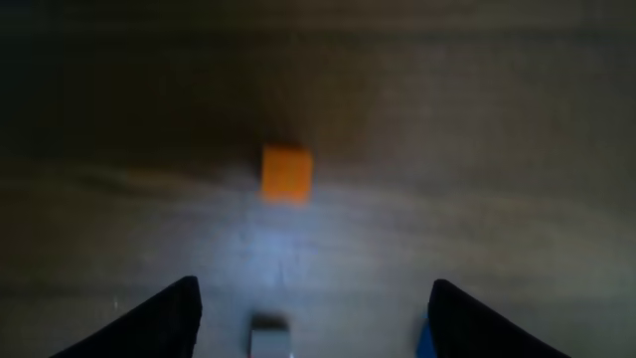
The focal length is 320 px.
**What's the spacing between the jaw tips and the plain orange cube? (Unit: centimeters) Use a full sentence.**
The separation between the fingertips and the plain orange cube measures 9.0 centimeters.

